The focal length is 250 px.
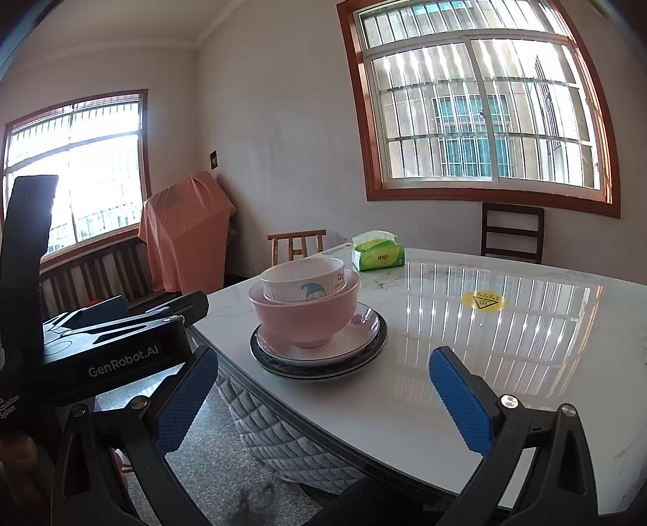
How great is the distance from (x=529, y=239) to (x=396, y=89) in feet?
4.022

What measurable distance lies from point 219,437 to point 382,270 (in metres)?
1.012

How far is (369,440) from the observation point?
0.640ft

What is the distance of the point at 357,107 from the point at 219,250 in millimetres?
1692

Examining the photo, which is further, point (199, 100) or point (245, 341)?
point (199, 100)

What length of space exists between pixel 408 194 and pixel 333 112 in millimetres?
743

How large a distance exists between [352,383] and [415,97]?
1667mm

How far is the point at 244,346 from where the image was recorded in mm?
386

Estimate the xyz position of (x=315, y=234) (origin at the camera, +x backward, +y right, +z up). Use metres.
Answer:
(-1.723, -0.054, 0.192)

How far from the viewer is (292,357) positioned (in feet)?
1.041

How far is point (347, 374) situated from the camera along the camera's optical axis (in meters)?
0.267

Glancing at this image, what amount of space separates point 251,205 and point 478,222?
73.07 inches

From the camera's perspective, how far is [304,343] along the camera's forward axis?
0.317 metres

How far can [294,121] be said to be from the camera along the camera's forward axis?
5.461 ft

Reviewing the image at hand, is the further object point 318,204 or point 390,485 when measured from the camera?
point 318,204

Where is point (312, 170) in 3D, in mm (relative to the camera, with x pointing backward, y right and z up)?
(-1705, -79, 654)

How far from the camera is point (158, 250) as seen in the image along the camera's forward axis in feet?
6.443

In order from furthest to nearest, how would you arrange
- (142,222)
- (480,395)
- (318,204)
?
(142,222)
(318,204)
(480,395)

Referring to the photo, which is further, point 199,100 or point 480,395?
point 199,100

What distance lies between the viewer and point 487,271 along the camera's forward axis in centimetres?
56.7

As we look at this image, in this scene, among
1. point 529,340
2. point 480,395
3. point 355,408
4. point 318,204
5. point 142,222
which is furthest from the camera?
point 142,222

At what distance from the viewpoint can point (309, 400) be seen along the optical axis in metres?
0.261

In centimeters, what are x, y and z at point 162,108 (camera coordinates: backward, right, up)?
(-213.0, -189.1, 185.8)
